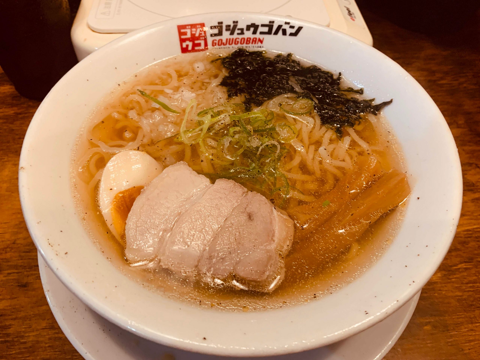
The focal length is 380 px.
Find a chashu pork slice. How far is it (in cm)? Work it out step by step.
Position in the image: (250, 245)
Endpoints: (224, 278), (276, 210)
Size in pixels = sqrt((276 - 224)^2 + (278 - 210)^2) = 86 px
Actual size: about 4.2 cm
Depth = focal length * actual size / size in pixels = 380 * 4.2 / 86 = 18.6 cm
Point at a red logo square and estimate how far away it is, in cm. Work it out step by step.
Position in the image: (192, 37)
Endpoints: (181, 25), (203, 50)
Size in pixels = sqrt((203 - 181)^2 + (50 - 25)^2) = 33 px
Actual size: about 2.3 cm
Depth = focal length * actual size / size in pixels = 380 * 2.3 / 33 = 26.5 cm
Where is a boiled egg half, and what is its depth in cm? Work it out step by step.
Position in the image: (124, 187)
Endpoints: (108, 226), (139, 151)
Size in pixels = sqrt((139 - 108)^2 + (226 - 151)^2) = 81 px
Actual size: about 4.5 cm
Depth = focal length * actual size / size in pixels = 380 * 4.5 / 81 = 21.1 cm
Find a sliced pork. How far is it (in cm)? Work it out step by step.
Position in the image: (208, 229)
Endpoints: (132, 208), (286, 252)
Size in pixels = sqrt((286 - 132)^2 + (252 - 208)^2) = 160 px
Actual size: about 8.0 cm
Depth = focal length * actual size / size in pixels = 380 * 8.0 / 160 = 19.0 cm
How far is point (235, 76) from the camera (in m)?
0.275
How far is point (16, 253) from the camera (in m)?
0.234
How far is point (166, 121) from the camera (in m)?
0.248
